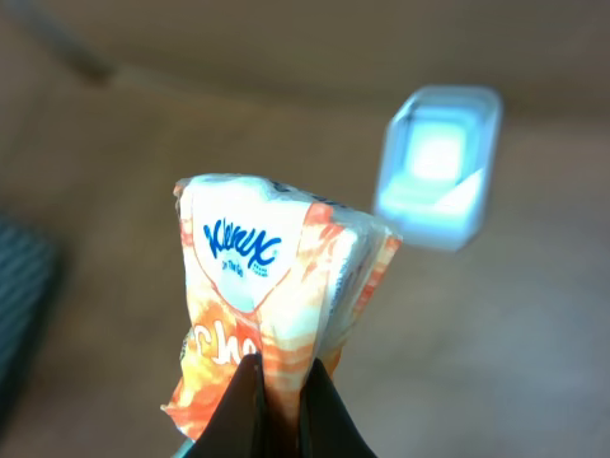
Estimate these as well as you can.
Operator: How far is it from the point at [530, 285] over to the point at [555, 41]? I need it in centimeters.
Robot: About 22.2 cm.
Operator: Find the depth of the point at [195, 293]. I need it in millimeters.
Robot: About 105 mm.
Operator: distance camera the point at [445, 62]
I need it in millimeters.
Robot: About 437 mm.
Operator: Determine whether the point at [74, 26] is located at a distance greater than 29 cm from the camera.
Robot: Yep.
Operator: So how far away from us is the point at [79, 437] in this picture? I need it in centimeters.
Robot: About 49.2 cm.
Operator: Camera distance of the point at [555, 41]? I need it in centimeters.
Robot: About 37.1 cm.
